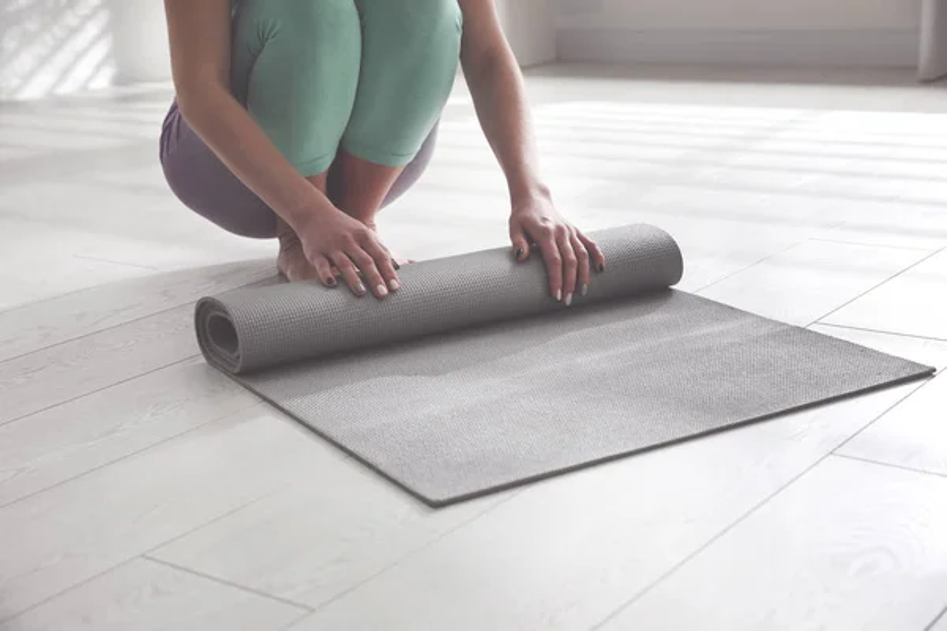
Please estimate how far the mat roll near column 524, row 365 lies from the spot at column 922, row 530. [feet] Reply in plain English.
It's about 1.9 feet.

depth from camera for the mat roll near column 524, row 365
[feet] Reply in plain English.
Maybe 7.5 feet.

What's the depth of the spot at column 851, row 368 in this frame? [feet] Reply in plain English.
Roughly 7.3 feet.

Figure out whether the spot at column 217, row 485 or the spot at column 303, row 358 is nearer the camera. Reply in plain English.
Looks like the spot at column 217, row 485.

